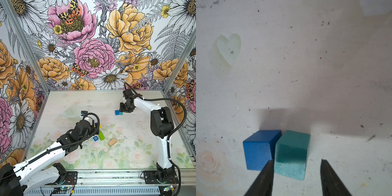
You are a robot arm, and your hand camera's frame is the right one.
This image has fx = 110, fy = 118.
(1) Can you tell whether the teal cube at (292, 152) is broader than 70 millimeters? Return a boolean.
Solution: False
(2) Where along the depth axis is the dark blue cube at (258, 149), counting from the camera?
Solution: 106 millimeters
